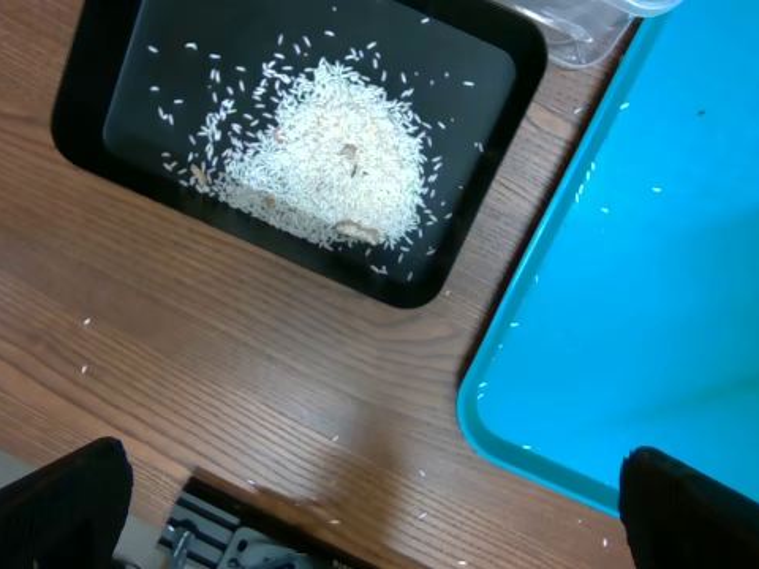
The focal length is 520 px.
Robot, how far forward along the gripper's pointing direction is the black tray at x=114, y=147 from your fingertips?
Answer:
approximately 29.2 cm
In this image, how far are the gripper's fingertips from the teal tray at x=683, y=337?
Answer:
approximately 33.4 cm
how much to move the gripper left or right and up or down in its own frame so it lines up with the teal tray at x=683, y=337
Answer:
right: 21.1 cm / down: 11.5 cm
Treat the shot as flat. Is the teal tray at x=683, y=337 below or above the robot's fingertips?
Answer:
above
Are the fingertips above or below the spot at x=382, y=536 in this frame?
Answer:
above
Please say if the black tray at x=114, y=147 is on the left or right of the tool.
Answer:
left
